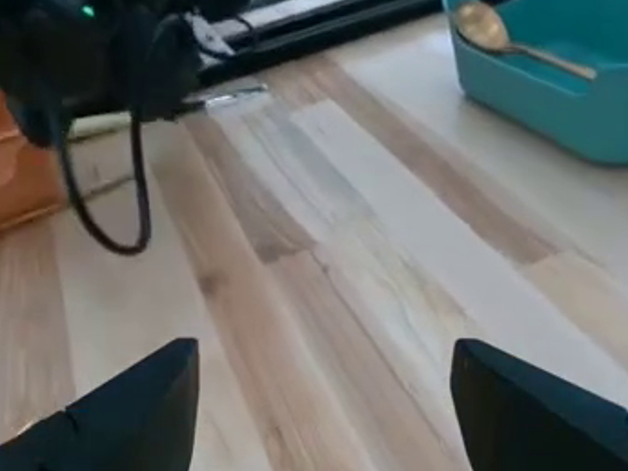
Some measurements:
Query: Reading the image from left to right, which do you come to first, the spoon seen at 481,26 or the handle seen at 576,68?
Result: the spoon
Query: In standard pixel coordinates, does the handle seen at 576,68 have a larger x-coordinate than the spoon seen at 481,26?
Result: yes
